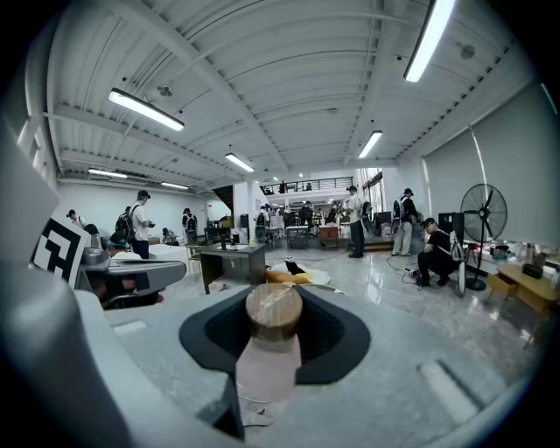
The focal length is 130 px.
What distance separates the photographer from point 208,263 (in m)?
1.727

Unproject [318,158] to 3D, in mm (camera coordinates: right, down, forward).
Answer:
(1268, -1888, 3761)

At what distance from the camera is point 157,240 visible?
357.7cm

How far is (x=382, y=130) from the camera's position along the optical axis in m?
2.075

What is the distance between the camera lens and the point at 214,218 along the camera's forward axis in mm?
6417

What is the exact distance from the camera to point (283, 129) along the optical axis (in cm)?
236.5

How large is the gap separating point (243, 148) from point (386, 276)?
4.048m

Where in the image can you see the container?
(272, 326)

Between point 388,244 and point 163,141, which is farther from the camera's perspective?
point 388,244

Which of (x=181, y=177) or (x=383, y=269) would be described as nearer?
(x=383, y=269)

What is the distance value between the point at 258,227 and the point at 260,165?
203.1 cm

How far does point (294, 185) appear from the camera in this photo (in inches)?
218.06

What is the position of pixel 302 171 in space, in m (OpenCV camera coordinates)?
(0.868, -1.646, 4.323)

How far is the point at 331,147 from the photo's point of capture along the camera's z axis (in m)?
3.041

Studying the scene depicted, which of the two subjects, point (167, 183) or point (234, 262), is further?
point (167, 183)

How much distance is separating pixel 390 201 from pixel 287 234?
3.987 meters

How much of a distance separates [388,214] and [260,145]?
4629 mm

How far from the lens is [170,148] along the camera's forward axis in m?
2.214
